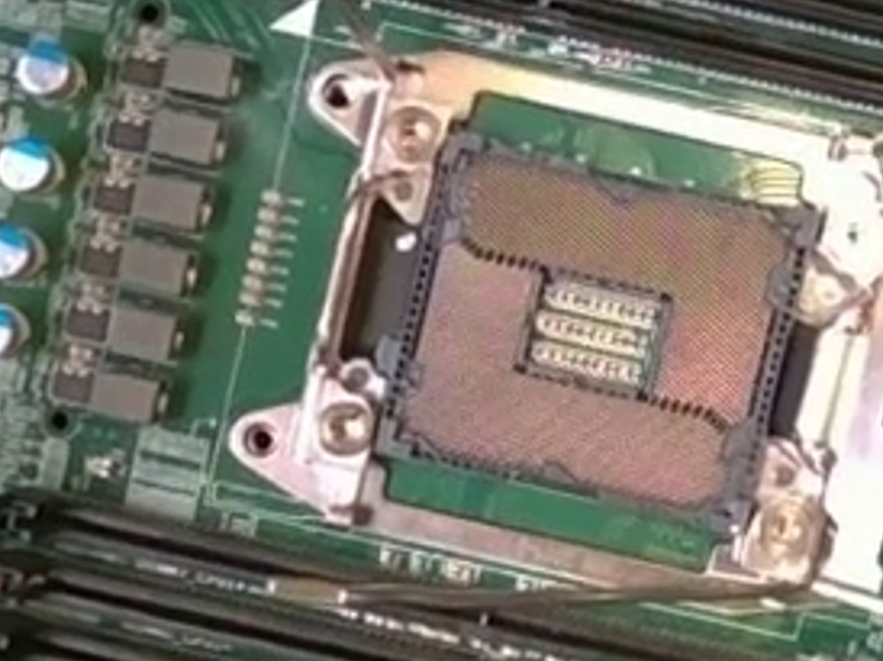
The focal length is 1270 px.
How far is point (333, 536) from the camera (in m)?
0.20
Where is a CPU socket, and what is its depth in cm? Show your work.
Position in the image: (552, 324)
Opposite edges: (546, 573), (655, 95)
Span in pixels = sqrt((655 - 546)^2 + (573 - 95)^2) = 490 px
Real span ≈ 7.7 cm
Distance = focal length * real span / span in pixels = 1270 * 7.7 / 490 = 20.0 cm
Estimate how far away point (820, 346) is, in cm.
19.4
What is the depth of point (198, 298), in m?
0.20
